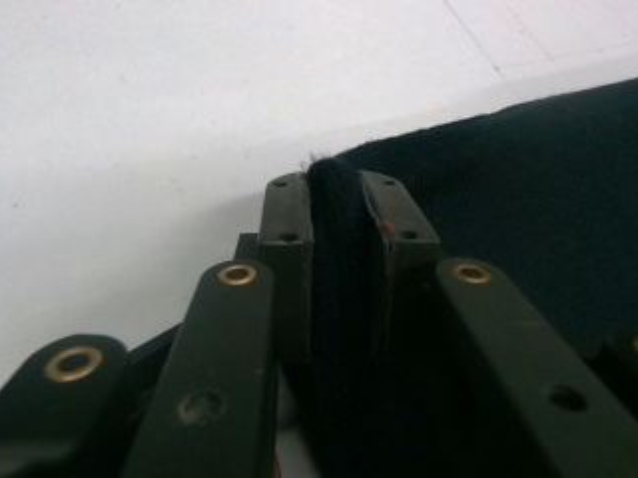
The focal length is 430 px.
Of the point at <170, 156> and the navy fabric @ <343, 269>, the one in front from the camera's view is the navy fabric @ <343, 269>.
The point at <298, 156> is at a depth of thirteen centimetres.
Comparing how far the point at <132, 251> and the point at <70, 42> are from the camera, the farther is the point at <70, 42>.
From the lens, the point at <270, 124> is about thirteen centimetres away.
The picture puts the point at <244, 98> at a depth of thirteen centimetres.
